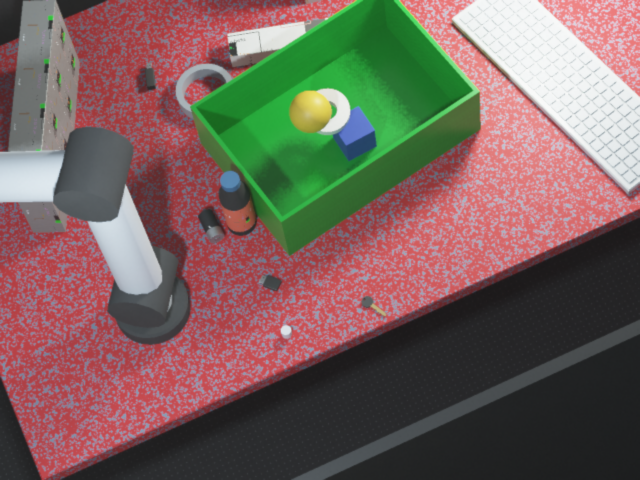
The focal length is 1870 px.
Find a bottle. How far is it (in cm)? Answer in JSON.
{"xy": [236, 204], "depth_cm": 290.2}
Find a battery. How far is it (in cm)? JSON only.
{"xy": [211, 226], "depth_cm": 297.8}
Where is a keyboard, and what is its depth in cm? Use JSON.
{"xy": [561, 80], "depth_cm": 304.9}
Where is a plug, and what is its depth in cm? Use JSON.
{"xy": [270, 282], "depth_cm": 294.5}
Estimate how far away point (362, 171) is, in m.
2.90
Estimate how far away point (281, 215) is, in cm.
300.1
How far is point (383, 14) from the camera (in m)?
3.10
